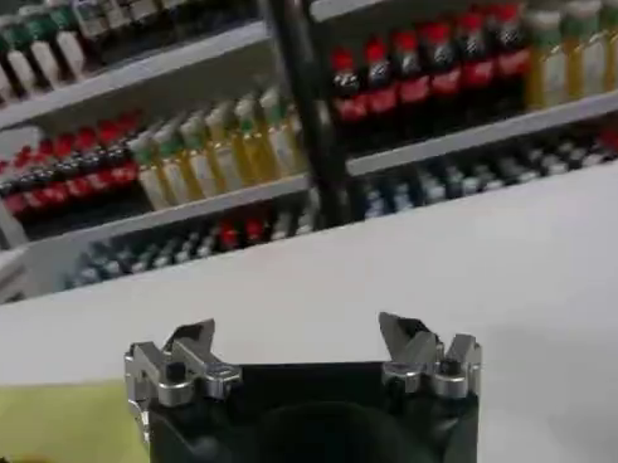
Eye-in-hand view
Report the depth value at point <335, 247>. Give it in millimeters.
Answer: 507
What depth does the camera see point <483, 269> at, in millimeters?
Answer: 394
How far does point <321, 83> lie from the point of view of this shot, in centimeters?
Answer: 89.2
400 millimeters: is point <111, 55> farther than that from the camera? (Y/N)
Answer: Y
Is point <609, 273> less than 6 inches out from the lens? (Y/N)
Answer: N
